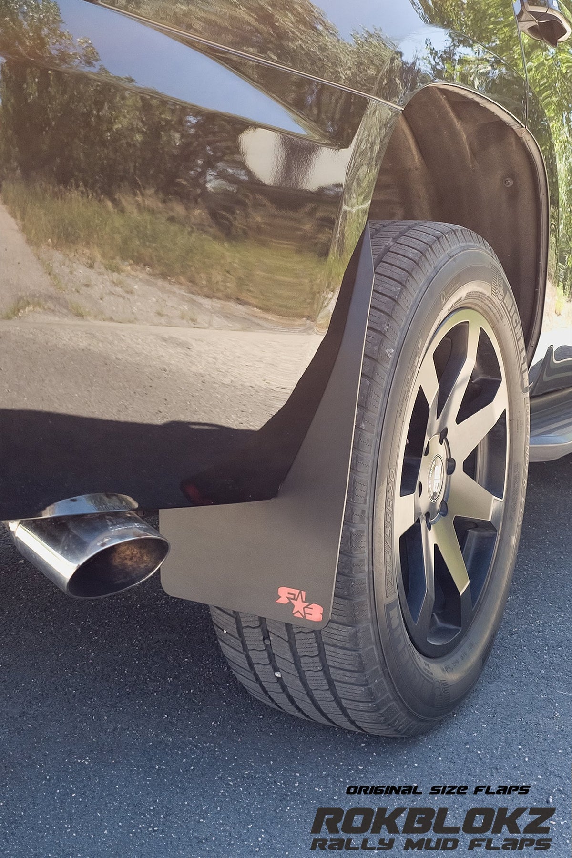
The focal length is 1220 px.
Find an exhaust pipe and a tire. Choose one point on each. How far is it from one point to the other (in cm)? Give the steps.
Exhaust pipe: at (92, 546), depth: about 149.5 cm
Tire: at (413, 500), depth: about 179.2 cm
Offset across the image: about 42.7 cm
Depth offset = 179.2 - 149.5 = 29.7 cm
Total distance = sqrt(offset across the image^2 + depth offset^2) = sqrt(42.7^2 + 29.7^2) = 52.0 cm
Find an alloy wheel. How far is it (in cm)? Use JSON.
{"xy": [450, 481], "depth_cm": 194.3}
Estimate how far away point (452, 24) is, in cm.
174.3
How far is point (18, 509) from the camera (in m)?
1.483
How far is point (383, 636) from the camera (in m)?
1.711
